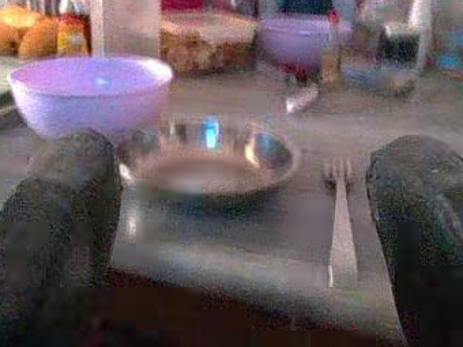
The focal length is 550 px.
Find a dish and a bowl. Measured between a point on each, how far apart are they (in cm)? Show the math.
Dish: pixel (194, 158), depth: about 44.5 cm
Bowl: pixel (85, 106), depth: about 42.3 cm
Offset in the image plane: about 9.3 cm
Depth offset = 44.5 - 42.3 = 2.2 cm
Total distance = sqrt(offset in the image plane^2 + depth offset^2) = sqrt(9.3^2 + 2.2^2) = 9.6 cm
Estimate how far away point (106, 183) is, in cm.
8.6
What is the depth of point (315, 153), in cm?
47.8
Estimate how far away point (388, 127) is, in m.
0.559
